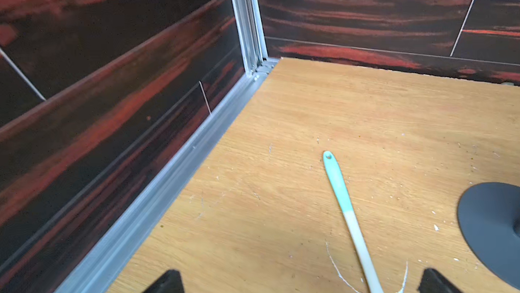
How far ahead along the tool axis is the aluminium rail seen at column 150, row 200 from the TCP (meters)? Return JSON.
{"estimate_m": 0.236}

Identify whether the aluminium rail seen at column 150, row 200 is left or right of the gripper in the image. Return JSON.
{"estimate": "left"}

